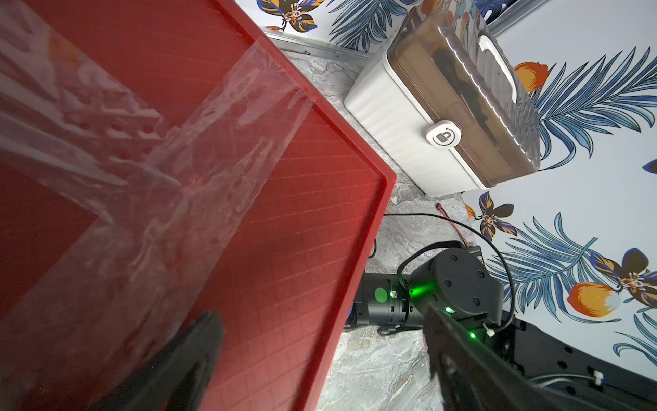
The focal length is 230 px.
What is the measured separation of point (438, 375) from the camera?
0.093m

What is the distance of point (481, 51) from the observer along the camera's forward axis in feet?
1.158

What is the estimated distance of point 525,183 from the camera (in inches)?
23.93

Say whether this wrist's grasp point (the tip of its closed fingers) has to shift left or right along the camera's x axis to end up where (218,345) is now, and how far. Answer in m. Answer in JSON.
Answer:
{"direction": "left", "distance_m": 0.043}

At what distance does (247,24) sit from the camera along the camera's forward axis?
0.156 m

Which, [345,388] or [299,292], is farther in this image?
[345,388]

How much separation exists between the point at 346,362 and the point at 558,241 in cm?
60.7

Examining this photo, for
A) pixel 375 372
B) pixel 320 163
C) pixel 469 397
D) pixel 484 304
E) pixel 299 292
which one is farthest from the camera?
pixel 375 372

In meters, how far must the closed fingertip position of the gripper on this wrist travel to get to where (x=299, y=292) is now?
0.052

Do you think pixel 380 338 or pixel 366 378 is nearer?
pixel 366 378

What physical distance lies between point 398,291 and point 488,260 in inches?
22.80

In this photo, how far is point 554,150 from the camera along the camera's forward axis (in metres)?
0.557

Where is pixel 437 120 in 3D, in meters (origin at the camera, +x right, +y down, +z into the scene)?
(0.199, -0.122, 0.400)

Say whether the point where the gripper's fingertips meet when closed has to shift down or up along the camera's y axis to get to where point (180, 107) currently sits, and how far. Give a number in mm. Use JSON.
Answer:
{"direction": "up", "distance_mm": 93}

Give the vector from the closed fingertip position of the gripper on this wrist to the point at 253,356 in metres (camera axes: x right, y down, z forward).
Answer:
(-0.037, 0.031, 0.028)

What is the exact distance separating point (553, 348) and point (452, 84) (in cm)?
32.4

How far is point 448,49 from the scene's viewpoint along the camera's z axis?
1.069 feet

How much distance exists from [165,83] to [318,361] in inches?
6.53

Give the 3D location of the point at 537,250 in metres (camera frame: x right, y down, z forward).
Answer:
(0.567, 0.139, 0.607)

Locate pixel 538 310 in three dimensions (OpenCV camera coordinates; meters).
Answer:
(0.583, 0.294, 0.621)

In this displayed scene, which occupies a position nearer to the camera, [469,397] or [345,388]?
[469,397]

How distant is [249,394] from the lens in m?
0.117

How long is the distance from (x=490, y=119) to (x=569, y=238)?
43.6cm

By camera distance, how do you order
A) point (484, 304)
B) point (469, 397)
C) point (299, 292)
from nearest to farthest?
point (469, 397), point (299, 292), point (484, 304)

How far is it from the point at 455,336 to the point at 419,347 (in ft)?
1.484

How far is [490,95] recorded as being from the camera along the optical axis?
34.9 centimetres

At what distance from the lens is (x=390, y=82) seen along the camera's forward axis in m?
0.387
